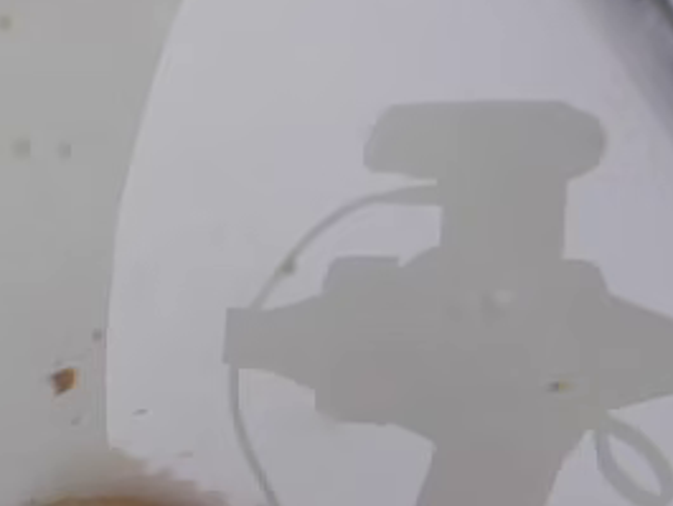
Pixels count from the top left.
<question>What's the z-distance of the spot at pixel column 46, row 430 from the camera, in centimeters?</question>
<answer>23.6</answer>
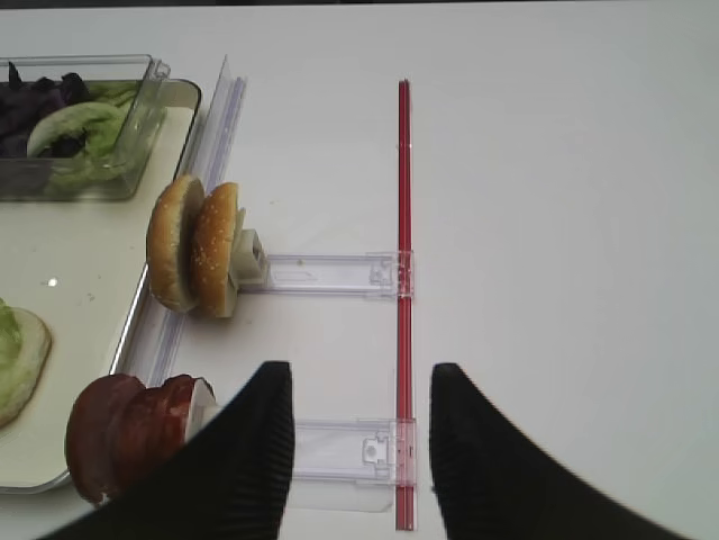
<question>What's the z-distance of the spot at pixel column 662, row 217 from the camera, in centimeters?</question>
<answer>43.1</answer>
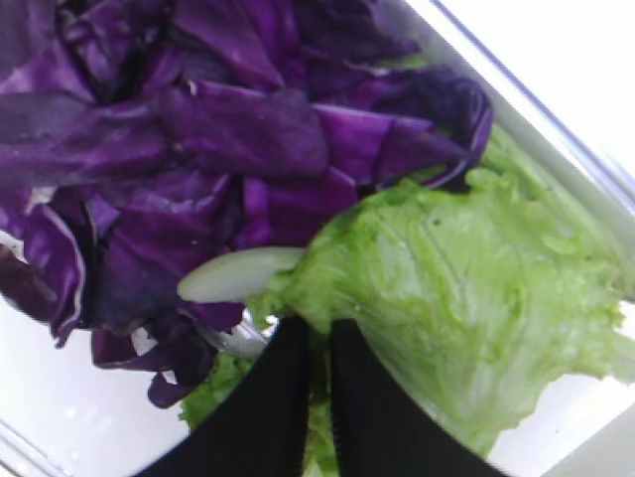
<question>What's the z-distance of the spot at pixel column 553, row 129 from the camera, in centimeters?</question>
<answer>13.3</answer>
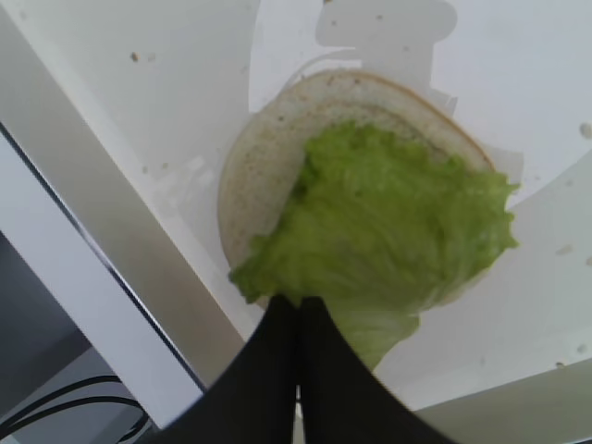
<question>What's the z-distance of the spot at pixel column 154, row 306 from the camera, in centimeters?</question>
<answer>16.3</answer>
